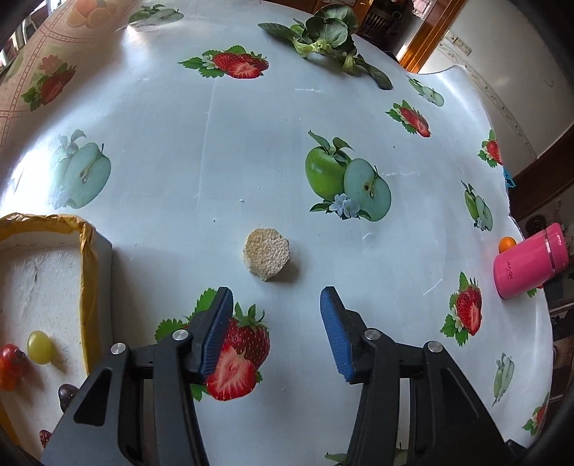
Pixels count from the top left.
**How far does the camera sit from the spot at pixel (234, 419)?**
10.4 cm

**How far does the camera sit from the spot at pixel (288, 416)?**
11.1 cm

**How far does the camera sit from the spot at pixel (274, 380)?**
12.1 cm

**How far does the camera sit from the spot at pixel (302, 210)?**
16.6 cm

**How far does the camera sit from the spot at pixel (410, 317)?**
15.3 cm

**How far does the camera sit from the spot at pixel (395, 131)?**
22.5 cm

